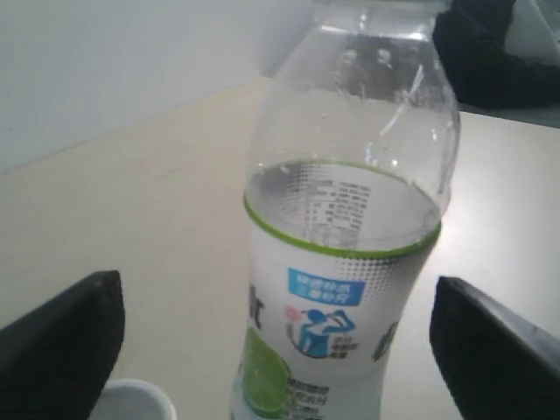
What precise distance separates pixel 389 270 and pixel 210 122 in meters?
0.532

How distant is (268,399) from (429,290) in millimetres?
202

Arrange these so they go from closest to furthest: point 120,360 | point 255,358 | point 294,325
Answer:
point 294,325 < point 255,358 < point 120,360

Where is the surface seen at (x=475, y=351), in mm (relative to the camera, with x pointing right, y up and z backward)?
(44, -36, -97)

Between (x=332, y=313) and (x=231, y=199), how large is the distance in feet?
0.994

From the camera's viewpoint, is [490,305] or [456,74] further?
[456,74]

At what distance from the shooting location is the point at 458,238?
389 millimetres

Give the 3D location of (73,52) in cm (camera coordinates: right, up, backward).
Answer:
(-22.5, 15.2, -47.9)

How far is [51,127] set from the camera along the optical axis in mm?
482

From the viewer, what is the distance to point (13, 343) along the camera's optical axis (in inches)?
3.07

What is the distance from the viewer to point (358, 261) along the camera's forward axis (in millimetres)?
122

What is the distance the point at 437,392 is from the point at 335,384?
0.426 feet

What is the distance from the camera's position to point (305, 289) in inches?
5.14

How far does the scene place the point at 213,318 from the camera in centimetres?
28.4

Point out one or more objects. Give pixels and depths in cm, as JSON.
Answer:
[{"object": "bottle", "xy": [342, 262], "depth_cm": 12.3}]

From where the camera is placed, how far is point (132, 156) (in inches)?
20.01

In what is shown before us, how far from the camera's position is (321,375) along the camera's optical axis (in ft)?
0.482

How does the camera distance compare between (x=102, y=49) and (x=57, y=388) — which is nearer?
(x=57, y=388)
